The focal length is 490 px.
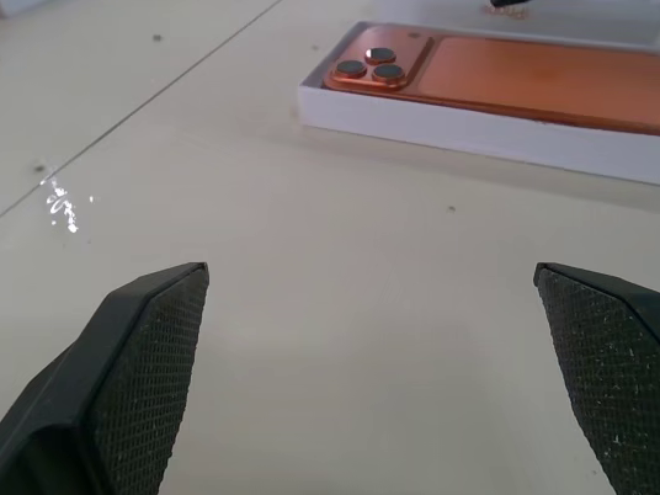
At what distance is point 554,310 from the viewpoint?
96 mm

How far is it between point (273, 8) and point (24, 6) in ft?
0.70

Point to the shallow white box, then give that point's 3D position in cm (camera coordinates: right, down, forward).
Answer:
(488, 136), at (6.9, -4.9, 21.4)

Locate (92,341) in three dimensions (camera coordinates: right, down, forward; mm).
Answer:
(-32, 13, 67)

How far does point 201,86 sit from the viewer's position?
11.11 inches

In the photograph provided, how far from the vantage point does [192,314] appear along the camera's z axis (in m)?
0.09

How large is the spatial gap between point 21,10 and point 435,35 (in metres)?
0.35

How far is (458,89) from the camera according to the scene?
0.730 ft

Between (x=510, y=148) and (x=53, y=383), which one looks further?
(x=510, y=148)

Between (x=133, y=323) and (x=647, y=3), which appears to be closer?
(x=133, y=323)

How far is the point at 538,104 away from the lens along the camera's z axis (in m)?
0.21

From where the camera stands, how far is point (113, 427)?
62mm

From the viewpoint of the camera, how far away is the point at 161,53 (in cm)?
31.8

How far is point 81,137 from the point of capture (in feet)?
0.82

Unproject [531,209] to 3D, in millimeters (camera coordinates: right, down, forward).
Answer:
(79, -15, 193)

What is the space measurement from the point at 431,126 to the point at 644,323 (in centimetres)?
16.5

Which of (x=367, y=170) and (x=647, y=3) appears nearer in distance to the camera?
(x=367, y=170)

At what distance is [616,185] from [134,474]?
8.10 inches
